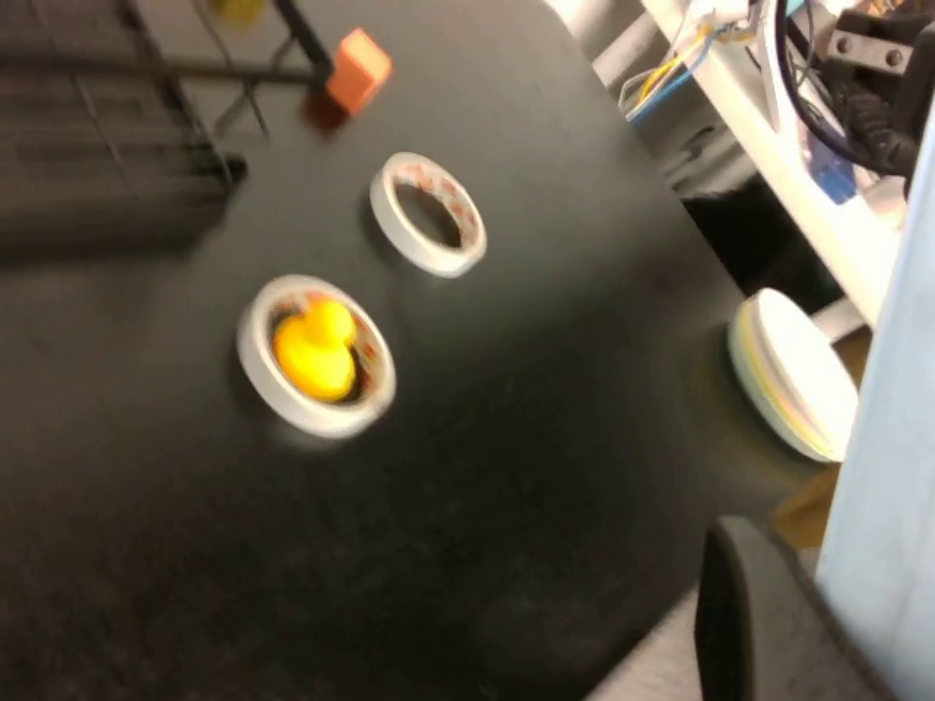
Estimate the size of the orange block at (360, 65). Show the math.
Actual size ~ 5.7 cm
Endpoints: (331, 96), (379, 47)
Apparent size = sqrt((379 - 331)**2 + (96 - 47)**2) = 69 px
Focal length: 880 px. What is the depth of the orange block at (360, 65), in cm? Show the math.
Depth = focal length * actual size / apparent size = 880 * 5.7 / 69 = 72.7 cm
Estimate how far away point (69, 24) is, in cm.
56.3
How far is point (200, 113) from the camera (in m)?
0.60
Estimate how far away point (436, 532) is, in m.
0.54
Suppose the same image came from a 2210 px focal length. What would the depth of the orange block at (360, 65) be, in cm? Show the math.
Depth = focal length * actual size / apparent size = 2210 * 5.7 / 69 = 182.6 cm
